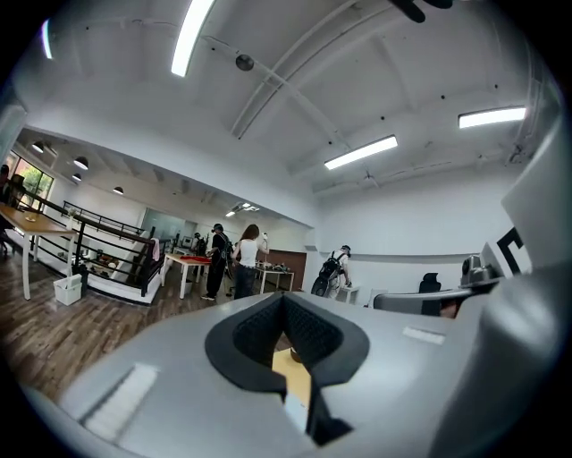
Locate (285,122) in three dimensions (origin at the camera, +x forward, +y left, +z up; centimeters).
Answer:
(220.4, -6.1, 200.5)

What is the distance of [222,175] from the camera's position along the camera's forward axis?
232.3 cm

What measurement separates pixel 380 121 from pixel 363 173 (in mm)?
1399

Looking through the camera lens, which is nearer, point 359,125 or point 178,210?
point 359,125

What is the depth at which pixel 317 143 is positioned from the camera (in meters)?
2.552

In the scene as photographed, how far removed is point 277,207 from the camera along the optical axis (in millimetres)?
3103

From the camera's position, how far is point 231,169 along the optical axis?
2.453 meters

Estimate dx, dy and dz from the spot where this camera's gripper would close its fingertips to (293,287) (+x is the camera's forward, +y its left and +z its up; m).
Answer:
(4.119, -0.362, -1.975)

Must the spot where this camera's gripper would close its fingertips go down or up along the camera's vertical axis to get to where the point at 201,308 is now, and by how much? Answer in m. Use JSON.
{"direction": "down", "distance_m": 1.384}

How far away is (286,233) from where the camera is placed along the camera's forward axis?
5.124 meters

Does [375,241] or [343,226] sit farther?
[343,226]

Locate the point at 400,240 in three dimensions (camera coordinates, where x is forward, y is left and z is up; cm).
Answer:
(225.2, -244.6, -28.3)

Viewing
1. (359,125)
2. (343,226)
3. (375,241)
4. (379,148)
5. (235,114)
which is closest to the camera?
(379,148)

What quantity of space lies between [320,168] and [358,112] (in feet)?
5.295

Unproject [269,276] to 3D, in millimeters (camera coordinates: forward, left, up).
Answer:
(5487, 549, -2135)

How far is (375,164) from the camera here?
2.428 m

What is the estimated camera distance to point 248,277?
79.23 inches

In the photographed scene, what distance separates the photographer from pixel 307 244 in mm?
3881

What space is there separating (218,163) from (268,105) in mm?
1376

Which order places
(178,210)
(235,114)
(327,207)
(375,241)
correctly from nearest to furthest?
1. (235,114)
2. (375,241)
3. (327,207)
4. (178,210)

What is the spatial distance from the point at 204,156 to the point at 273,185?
161.0 centimetres

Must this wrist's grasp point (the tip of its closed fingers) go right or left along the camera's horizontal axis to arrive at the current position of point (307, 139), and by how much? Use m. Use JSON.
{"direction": "right", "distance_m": 0.510}

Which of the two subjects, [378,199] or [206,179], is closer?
[206,179]

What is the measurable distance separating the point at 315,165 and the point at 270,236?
3705mm

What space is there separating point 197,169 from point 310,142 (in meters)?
2.308

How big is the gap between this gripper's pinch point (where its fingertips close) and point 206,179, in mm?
2595

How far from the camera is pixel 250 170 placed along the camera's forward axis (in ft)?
8.942
